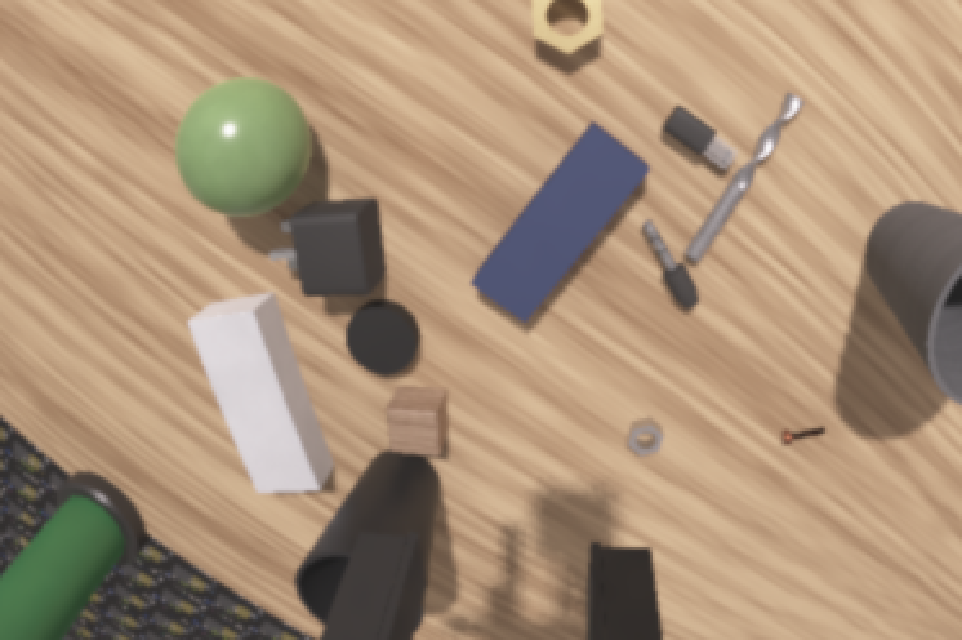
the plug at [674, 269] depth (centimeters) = 34.2
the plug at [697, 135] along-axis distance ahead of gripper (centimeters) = 22.7
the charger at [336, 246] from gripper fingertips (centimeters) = 23.5
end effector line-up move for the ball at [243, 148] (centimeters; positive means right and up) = (-13.5, 6.1)
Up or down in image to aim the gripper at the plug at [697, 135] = up
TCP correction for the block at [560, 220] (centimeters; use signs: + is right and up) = (0.7, 1.3)
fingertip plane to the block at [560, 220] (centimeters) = 22.0
